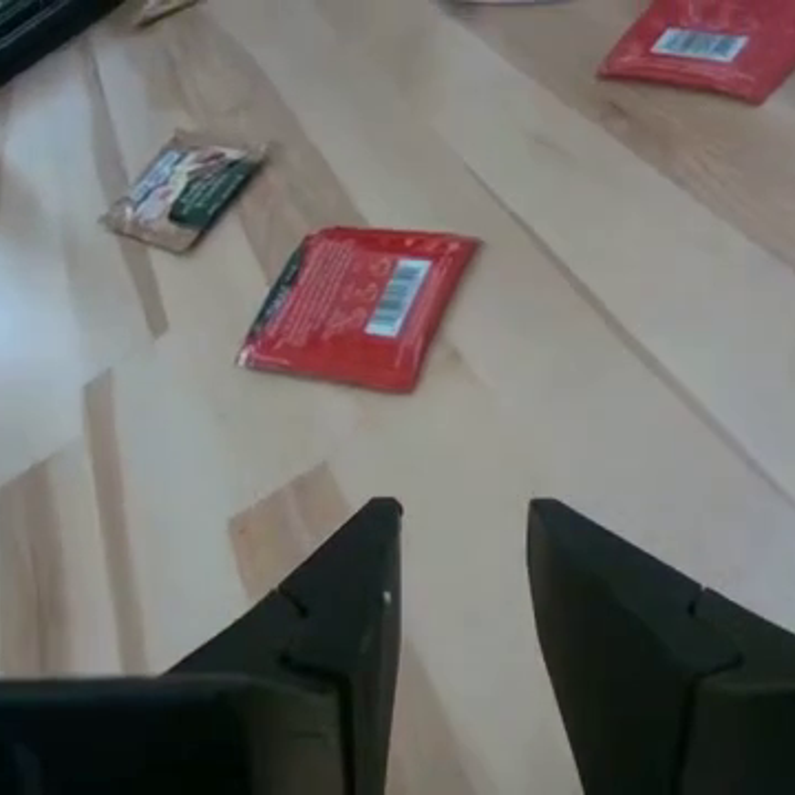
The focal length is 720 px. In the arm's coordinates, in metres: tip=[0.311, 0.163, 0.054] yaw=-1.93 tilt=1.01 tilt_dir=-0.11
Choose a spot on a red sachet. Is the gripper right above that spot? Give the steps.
Red sachet: pixel (361, 290)
Where the gripper would land: (557, 650)
Offset right in the image ~ -0.052 m
Offset up in the image ~ 0.126 m
Image right, in the arm's axes = (cos(yaw), sin(yaw)) = (cos(-1.93), sin(-1.93)) = (-0.352, -0.936)
Image up, in the arm's axes = (-sin(yaw), cos(yaw)) = (0.936, -0.352)
Move = offset right * image right + offset up * image up = -0.052 * (-0.352, -0.936) + 0.126 * (0.936, -0.352) = (0.136, 0.004) m
Target = tip + move = (0.311, 0.163) + (0.136, 0.004) = (0.447, 0.167) m
Length of the move = sqrt(0.136**2 + 0.004**2) = 0.136 m
Lined up (within 0.02 m)? 0.136 >= 0.02, so no
